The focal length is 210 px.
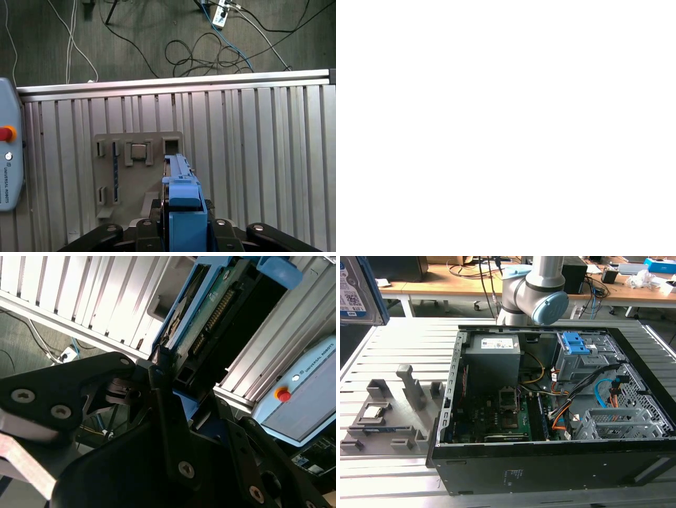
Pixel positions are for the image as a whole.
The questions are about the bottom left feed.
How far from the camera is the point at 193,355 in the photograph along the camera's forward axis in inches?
4.37

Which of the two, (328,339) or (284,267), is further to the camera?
(328,339)

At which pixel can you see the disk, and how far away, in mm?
[210,314], 105 mm

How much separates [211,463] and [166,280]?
0.423 meters

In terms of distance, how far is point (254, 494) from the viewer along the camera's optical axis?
6.9cm

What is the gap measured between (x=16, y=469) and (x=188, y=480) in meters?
0.059

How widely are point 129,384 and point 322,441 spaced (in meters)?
2.080

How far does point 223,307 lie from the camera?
9.9cm

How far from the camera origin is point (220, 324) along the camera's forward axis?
0.101 m

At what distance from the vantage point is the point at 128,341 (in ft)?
1.645

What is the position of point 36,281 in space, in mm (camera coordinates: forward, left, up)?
(433, 276, 210)

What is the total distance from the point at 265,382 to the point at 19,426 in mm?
585

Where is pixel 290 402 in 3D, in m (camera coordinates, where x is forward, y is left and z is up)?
(0.547, -0.327, -0.056)

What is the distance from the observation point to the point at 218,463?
8.3 centimetres

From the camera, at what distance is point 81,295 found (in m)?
0.448

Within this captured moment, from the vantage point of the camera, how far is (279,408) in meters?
0.555

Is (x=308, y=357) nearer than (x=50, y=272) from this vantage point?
No

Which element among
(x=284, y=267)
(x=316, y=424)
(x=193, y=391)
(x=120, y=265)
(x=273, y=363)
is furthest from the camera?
(x=316, y=424)

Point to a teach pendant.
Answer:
[304, 392]
